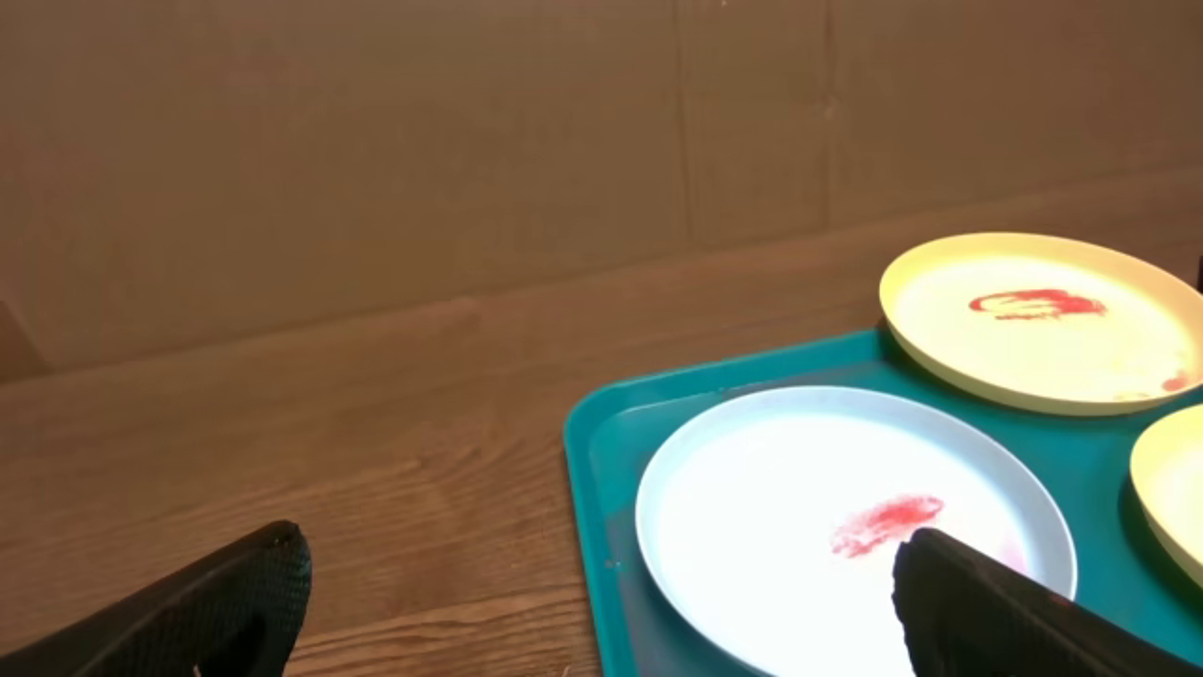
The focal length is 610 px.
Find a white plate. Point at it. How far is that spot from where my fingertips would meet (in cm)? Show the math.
Where the fingertips would meet: at (595, 557), depth ≈ 9.5 cm
White plate: at (809, 471), depth ≈ 32.7 cm
Ahead = object depth − fingertip depth = 32.7 − 9.5 = 23.2 cm
Right of the fingertips ≈ 11.2 cm
Down from the fingertips ≈ 3.6 cm
Straight-line distance = √(ahead² + right² + down²) = √(23.2² + 11.2² + 3.6²) = 26.0 cm
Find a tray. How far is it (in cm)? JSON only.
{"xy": [1138, 591], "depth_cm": 24.8}
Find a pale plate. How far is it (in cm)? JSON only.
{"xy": [1168, 454], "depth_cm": 28.8}
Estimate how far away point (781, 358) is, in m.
0.414
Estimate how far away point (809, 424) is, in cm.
35.3
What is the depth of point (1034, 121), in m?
0.618
